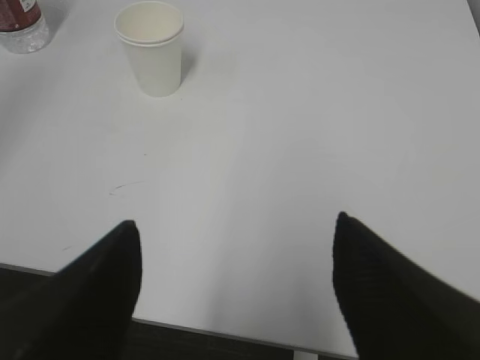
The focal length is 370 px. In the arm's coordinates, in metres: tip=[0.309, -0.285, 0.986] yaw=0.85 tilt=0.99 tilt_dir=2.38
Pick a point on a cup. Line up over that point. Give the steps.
Cup: at (148, 26)
Spot straight below the gripper: (218, 344)
Error right in the picture ≈ -0.084 m
Error up in the picture ≈ 0.320 m
Picture right, in the arm's axes = (cos(yaw), sin(yaw)) = (cos(0.85), sin(0.85)) = (0.660, 0.751)
Picture up, in the arm's axes = (-sin(yaw), cos(yaw)) = (-0.751, 0.660)
Move = error right × picture right + error up × picture up = -0.084 × (0.660, 0.751) + 0.320 × (-0.751, 0.660) = (-0.296, 0.148) m
New position = tip + move = (0.309, -0.285) + (-0.296, 0.148) = (0.013, -0.137) m
Distance to move = √((-0.296)² + 0.148²) = 0.331 m
Lined up before the move (within 0.02 m)? 0.331 ≥ 0.02, so no
